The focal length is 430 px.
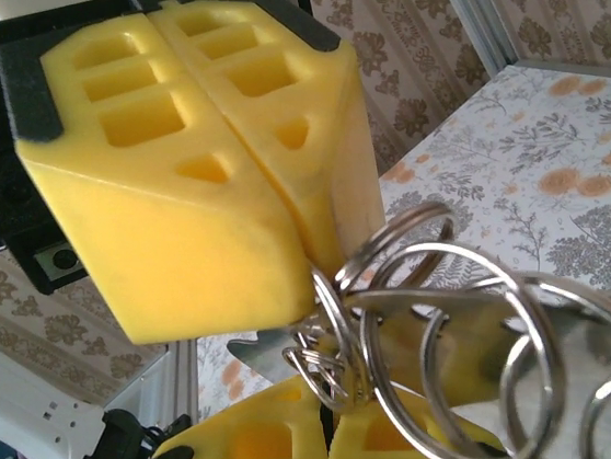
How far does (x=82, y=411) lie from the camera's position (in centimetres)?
46.2

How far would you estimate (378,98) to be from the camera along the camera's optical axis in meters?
0.726

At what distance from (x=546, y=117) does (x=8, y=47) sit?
601mm

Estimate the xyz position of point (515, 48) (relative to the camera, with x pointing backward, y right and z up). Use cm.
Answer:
(-70.6, 35.5, 30.6)

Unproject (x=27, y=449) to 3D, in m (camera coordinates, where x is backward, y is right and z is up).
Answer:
(-0.414, -0.265, -0.210)

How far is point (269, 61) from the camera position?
66 millimetres

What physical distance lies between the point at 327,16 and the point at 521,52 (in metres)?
0.332

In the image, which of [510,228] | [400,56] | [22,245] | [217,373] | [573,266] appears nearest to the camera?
[22,245]

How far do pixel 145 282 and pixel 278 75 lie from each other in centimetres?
3.7

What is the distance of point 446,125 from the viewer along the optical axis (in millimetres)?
688

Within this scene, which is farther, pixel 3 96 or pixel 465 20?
pixel 465 20

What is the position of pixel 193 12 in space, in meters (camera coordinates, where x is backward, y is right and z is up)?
(-0.080, -0.021, 0.040)

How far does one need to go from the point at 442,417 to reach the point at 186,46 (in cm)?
7.2

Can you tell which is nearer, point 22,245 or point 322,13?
point 22,245

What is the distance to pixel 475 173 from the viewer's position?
560mm

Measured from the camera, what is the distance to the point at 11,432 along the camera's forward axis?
1.310 ft

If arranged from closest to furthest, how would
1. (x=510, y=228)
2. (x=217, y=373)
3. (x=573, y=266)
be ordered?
1. (x=573, y=266)
2. (x=510, y=228)
3. (x=217, y=373)

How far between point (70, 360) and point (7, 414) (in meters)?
0.443

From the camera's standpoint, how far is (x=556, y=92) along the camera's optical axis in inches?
22.04

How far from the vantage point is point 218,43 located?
72mm

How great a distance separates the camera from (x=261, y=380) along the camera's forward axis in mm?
572

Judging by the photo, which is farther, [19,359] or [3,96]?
[19,359]
